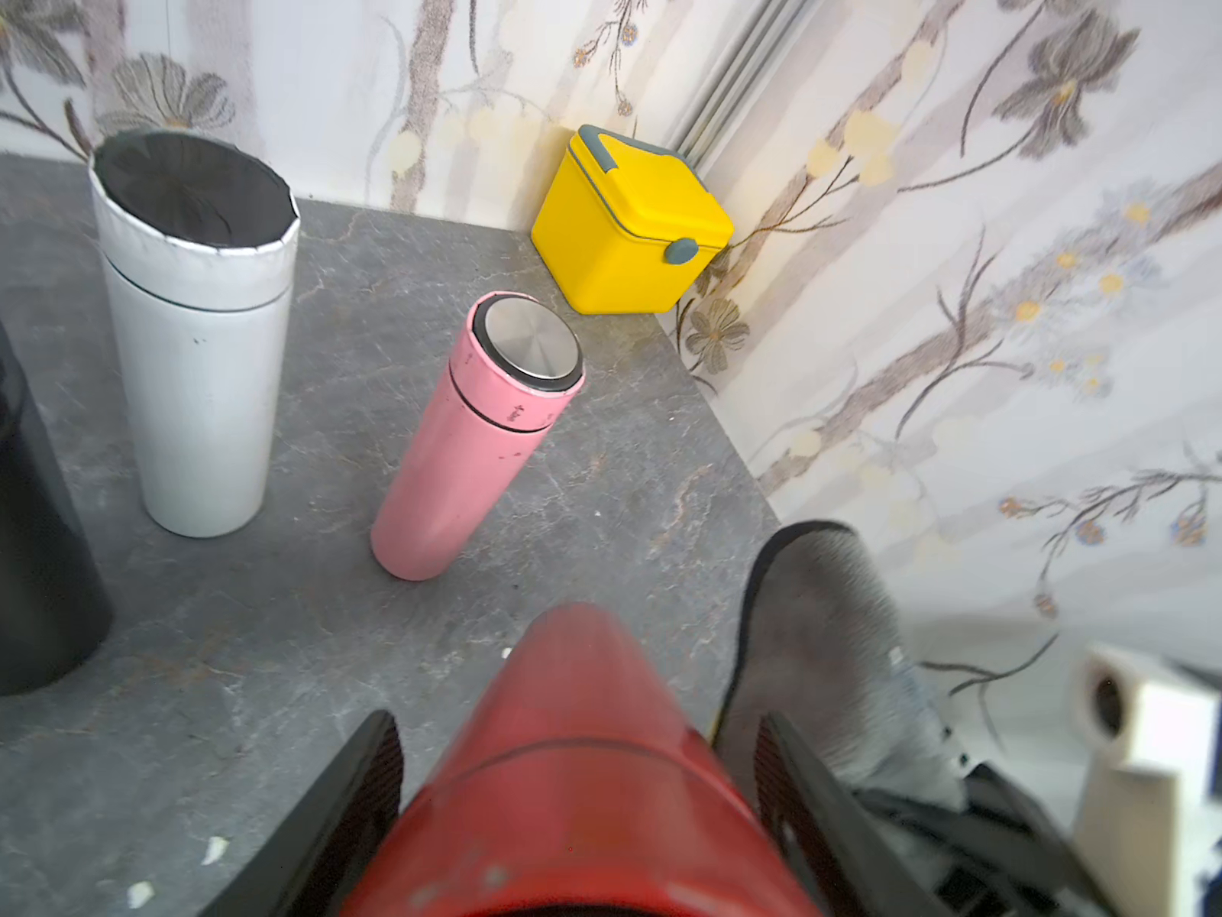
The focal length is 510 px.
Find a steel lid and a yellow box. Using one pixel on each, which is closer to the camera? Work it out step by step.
Steel lid: pixel (522, 332), depth ~ 24.6 cm
Yellow box: pixel (629, 231), depth ~ 58.5 cm
Compare the depths: 24.6 < 58.5
Closer: steel lid
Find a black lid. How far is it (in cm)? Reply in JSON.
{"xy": [186, 183], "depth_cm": 18.7}
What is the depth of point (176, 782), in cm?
26.5
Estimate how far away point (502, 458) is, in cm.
27.0
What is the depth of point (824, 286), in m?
0.66
